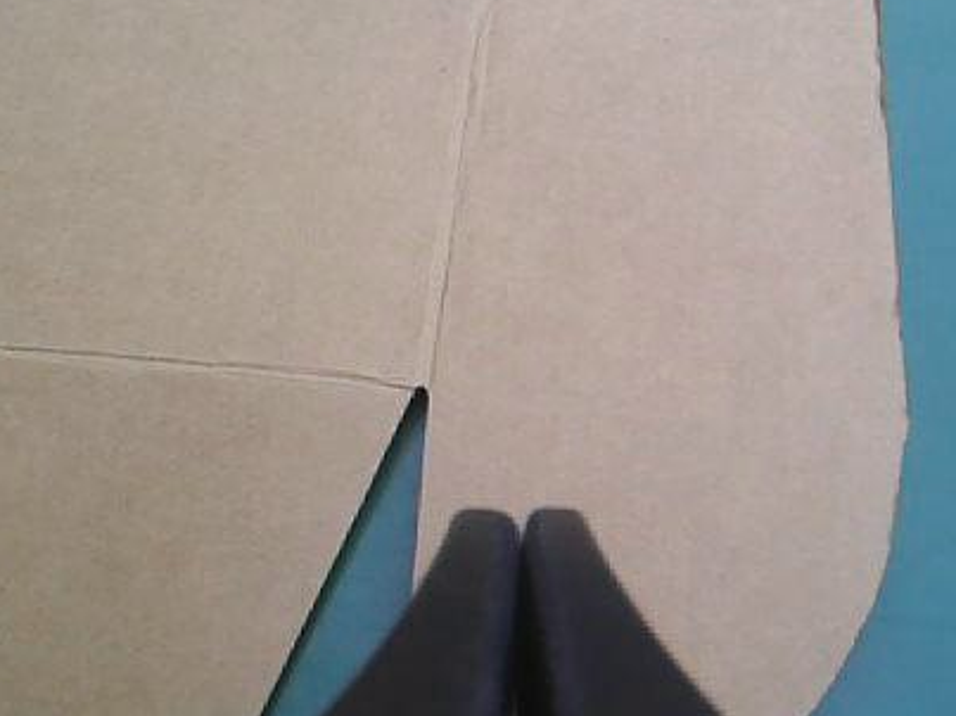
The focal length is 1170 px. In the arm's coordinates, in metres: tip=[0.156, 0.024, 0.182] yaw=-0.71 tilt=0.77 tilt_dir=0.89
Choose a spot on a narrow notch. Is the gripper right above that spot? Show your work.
Narrow notch: at (373, 510)
Going straight down, the gripper lands at: (521, 684)
Offset right in the image ≈ -0.030 m
Offset up in the image ≈ 0.032 m
Image right, in the arm's axes = (cos(yaw), sin(yaw)) = (cos(-0.71), sin(-0.71)) = (0.758, -0.652)
Image up, in the arm's axes = (-sin(yaw), cos(yaw)) = (0.652, 0.758)
Move = offset right × image right + offset up × image up = -0.030 × (0.758, -0.652) + 0.032 × (0.652, 0.758) = (-0.002, 0.044) m
New position = tip + move = (0.156, 0.024) + (-0.002, 0.044) = (0.154, 0.068) m
Length of the move = √((-0.002)² + 0.044²) = 0.044 m
Lined up (within 0.02 m)? 0.044 ≥ 0.02, so no
